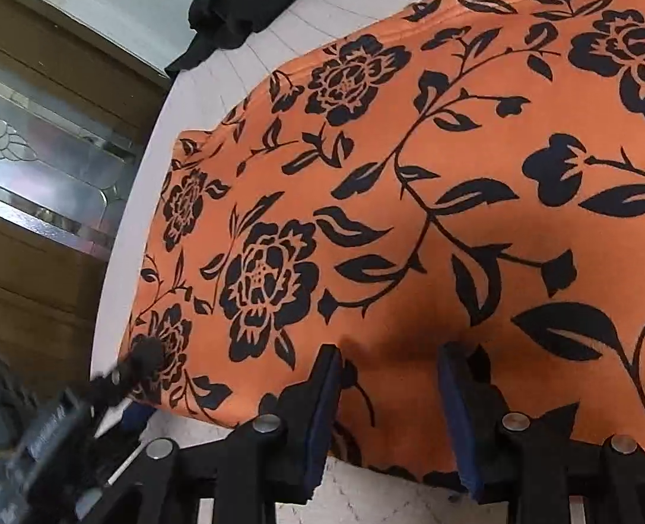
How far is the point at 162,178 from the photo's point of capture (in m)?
0.475

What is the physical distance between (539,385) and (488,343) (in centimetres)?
2.1

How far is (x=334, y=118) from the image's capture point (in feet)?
0.634

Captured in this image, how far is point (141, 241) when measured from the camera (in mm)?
446

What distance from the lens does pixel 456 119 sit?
0.453 ft

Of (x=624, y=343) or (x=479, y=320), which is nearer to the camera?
(x=624, y=343)

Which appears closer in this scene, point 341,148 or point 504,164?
point 504,164

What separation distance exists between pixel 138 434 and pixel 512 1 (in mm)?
365

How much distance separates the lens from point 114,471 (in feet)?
0.644

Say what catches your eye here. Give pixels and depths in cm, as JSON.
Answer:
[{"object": "orange black-flowered cloth", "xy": [528, 207], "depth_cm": 10.7}]

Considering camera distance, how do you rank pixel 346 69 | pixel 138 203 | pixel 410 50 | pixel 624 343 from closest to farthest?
pixel 624 343 → pixel 410 50 → pixel 346 69 → pixel 138 203

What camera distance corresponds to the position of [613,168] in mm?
89

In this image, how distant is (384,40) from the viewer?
19.2cm

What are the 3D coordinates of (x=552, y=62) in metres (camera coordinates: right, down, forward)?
(0.092, -0.084, 0.112)

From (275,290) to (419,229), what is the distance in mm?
74

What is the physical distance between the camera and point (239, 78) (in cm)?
39.9

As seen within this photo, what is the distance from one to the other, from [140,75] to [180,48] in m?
0.150

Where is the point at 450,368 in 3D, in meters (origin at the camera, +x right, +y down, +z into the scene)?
(0.035, 0.031, 0.096)
